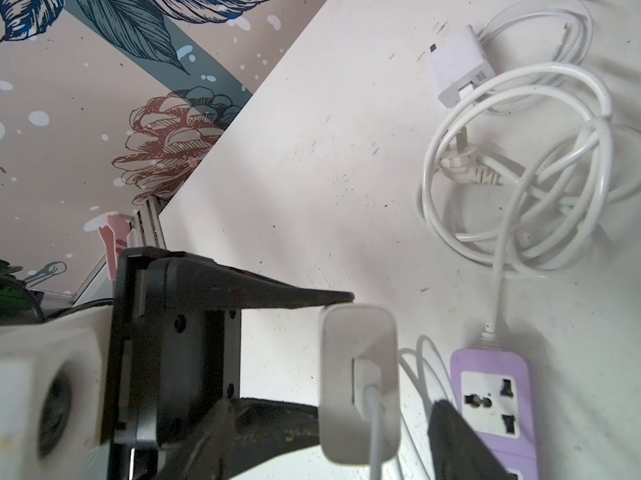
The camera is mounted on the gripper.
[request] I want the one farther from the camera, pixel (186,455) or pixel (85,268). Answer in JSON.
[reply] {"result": "pixel (85,268)"}
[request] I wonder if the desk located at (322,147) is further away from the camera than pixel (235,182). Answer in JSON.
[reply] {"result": false}
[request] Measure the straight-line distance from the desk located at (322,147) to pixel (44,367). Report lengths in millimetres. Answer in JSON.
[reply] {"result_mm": 372}
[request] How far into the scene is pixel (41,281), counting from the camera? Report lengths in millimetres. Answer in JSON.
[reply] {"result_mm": 663}
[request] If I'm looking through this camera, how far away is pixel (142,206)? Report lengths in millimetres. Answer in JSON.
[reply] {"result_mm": 655}
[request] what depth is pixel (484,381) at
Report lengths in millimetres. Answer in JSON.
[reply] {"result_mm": 217}
